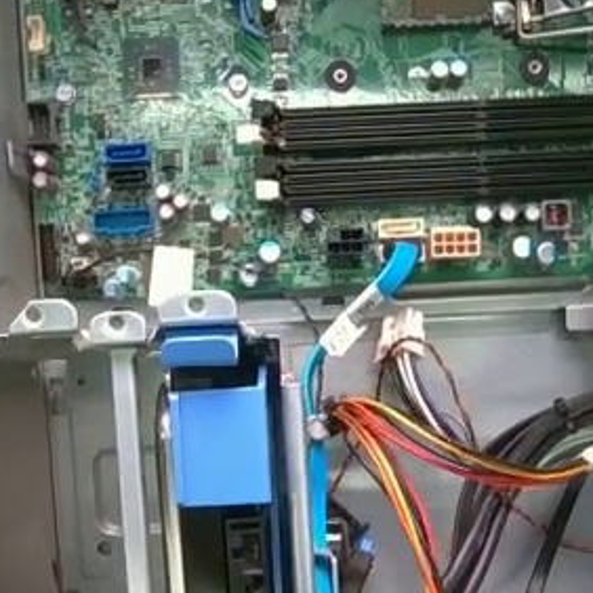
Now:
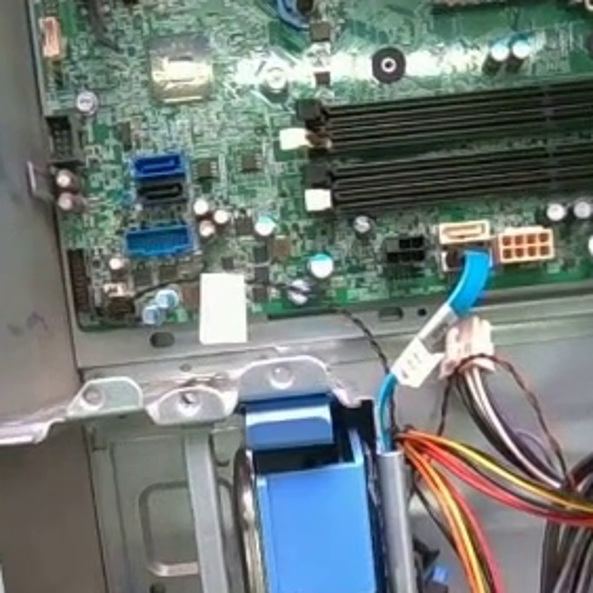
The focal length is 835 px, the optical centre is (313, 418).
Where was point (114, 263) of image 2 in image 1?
[81, 238]
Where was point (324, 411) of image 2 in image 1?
[232, 338]
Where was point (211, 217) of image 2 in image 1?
[171, 201]
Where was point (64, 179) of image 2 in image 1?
[40, 160]
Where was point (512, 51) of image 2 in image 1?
[451, 69]
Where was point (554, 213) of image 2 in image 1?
[482, 215]
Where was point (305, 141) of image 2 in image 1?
[259, 137]
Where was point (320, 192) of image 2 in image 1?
[269, 183]
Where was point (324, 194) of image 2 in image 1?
[273, 185]
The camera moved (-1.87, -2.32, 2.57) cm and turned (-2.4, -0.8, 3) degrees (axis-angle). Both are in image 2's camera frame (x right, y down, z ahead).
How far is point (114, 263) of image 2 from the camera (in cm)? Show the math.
Match in image 1: (81, 238)
Lens distortion: small
Without the rotation = (81, 238) rotated by (2.4, 0.8, -3) degrees = (81, 214)
Shift in y = 214 - 263 = -49 px
Pixels from centre = 214 - 418 = -204 px
Depth = (focal length · move down - pixels from centre · move ahead) / shift = (835 · (-2.32) - (-204) · 2.57) / (-49) = (-1937.2 - (-524.28)) / (-49) = -1412.92 / (-49) = 28.8 cm
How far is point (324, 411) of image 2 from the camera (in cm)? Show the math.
Match in image 1: (232, 338)
Lens distortion: small
Without the rotation = (232, 338) rotated by (2.4, 0.8, -3) degrees = (238, 307)
Shift in y = 307 - 411 = -104 px
Pixels from centre = 307 - 418 = -111 px
Depth = (focal length · move down - pixels from centre · move ahead) / shift = (835 · (-2.32) - (-111) · 2.57) / (-104) = (-1937.2 - (-285.27)) / (-104) = -1651.93 / (-104) = 15.9 cm
